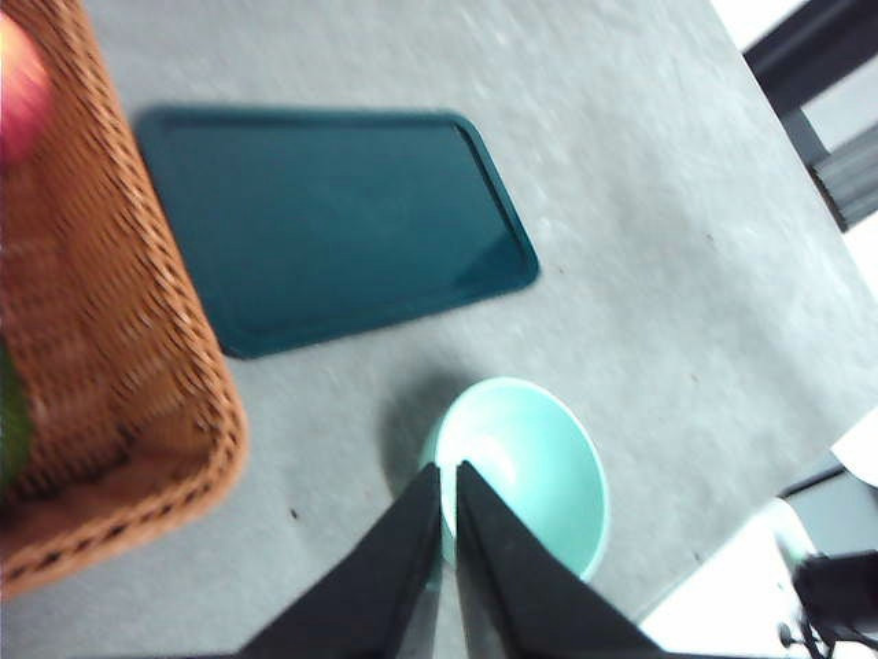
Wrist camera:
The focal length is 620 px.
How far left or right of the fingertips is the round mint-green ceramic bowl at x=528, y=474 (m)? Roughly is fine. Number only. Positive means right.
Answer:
+0.05
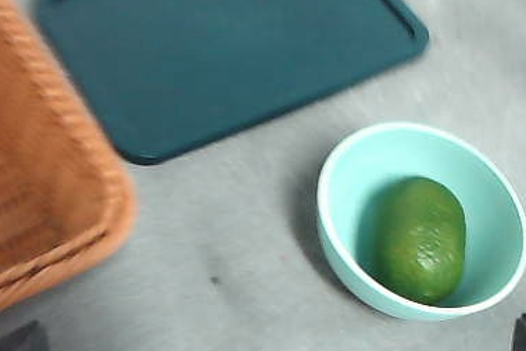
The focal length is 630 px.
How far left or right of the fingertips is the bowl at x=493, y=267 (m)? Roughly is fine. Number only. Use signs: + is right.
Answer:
+0.12
